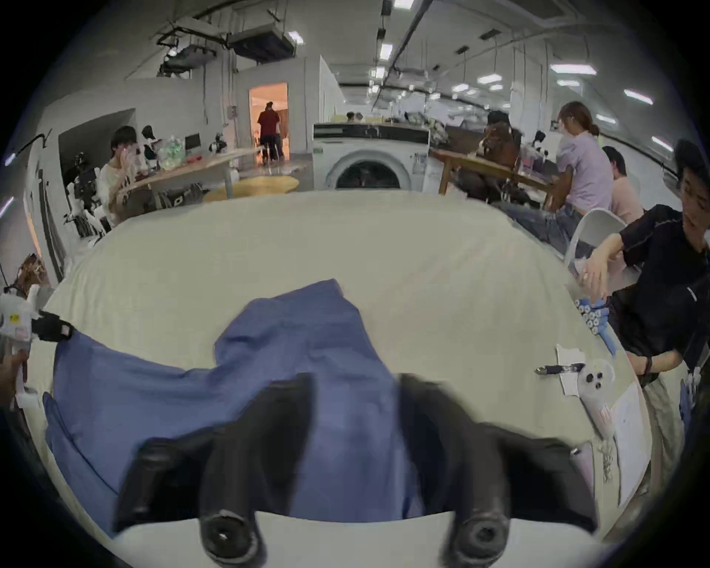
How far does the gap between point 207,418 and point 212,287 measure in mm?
223

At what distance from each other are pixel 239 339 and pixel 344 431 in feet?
0.53

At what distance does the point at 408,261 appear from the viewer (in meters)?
0.38

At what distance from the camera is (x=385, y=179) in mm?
1022

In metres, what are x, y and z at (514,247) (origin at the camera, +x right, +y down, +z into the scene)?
(0.430, -0.100, 0.458)

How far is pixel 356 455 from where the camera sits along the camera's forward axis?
143 millimetres

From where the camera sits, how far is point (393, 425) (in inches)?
6.42

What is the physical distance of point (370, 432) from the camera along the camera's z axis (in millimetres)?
158

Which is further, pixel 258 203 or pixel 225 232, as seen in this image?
pixel 258 203

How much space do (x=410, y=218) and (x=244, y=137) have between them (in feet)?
20.47

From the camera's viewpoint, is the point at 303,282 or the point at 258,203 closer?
the point at 303,282

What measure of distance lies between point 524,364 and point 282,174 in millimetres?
4345

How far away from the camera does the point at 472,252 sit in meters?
0.42

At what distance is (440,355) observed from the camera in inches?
9.03

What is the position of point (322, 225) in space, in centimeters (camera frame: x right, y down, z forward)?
(-7.8, -14.3, 49.2)

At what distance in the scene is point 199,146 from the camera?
344.9cm

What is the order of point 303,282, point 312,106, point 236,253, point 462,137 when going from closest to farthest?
1. point 303,282
2. point 236,253
3. point 462,137
4. point 312,106

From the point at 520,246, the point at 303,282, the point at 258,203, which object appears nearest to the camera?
the point at 303,282

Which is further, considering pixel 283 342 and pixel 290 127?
pixel 290 127

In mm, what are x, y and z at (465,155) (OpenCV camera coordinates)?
(577, -673, 873)

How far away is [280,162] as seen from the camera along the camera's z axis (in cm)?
452.8

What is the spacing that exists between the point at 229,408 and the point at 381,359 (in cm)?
17.6

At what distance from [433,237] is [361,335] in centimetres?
32.5
